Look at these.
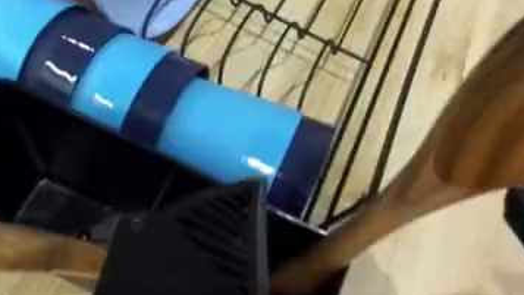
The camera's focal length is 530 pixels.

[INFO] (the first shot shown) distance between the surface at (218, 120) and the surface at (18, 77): 9.9cm
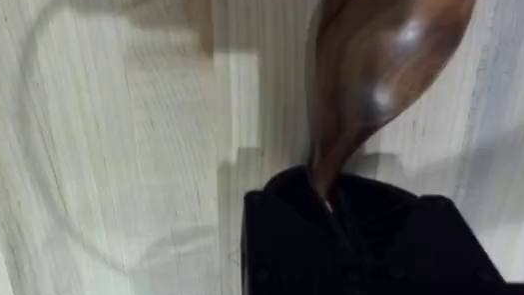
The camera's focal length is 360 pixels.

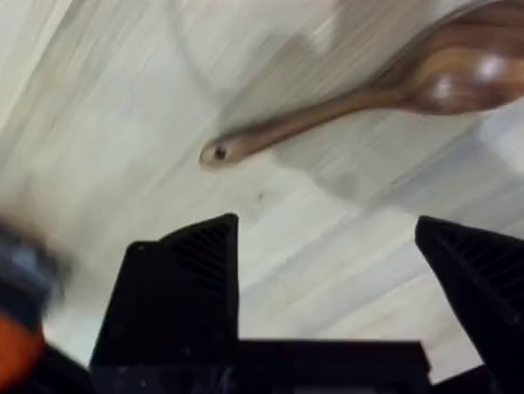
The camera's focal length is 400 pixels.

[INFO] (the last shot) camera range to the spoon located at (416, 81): 26.5cm
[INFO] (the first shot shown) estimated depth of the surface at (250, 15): 40.9cm
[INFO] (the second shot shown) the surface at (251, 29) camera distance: 18.7cm
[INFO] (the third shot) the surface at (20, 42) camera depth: 32.1cm
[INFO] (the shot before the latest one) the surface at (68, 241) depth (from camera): 21.6cm
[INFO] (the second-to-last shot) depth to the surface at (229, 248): 22.3cm
